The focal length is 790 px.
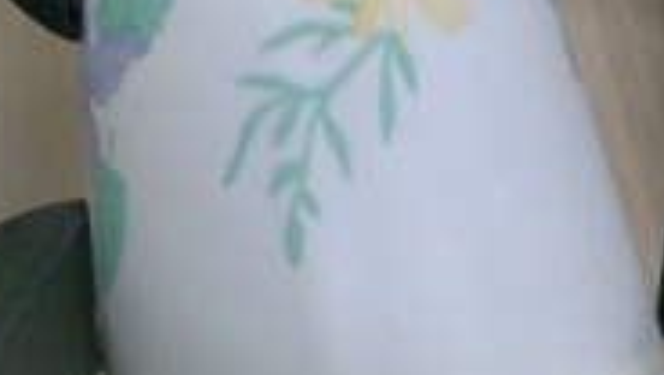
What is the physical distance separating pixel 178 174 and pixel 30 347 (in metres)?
0.020

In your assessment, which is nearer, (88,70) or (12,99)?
(88,70)

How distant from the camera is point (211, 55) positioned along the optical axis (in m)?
0.069

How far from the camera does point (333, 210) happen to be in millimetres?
65

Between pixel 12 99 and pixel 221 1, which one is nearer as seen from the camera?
pixel 221 1

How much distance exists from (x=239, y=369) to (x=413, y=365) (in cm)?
1.4

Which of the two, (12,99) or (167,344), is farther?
(12,99)

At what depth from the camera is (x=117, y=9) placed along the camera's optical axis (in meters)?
0.074

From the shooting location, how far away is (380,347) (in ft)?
0.208

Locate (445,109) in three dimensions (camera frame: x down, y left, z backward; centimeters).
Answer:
(-0.7, -1.0, -6.8)

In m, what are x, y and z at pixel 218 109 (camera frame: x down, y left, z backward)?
(-0.007, 0.010, -0.068)

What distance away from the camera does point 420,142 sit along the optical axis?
67mm

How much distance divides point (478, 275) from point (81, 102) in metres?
0.150

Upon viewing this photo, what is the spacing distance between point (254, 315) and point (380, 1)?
29 mm

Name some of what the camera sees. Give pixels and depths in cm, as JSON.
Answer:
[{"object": "cup", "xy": [355, 128], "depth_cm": 6.6}]

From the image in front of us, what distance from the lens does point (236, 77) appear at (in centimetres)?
6.8

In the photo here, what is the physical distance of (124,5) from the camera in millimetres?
73

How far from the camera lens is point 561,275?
7.0cm
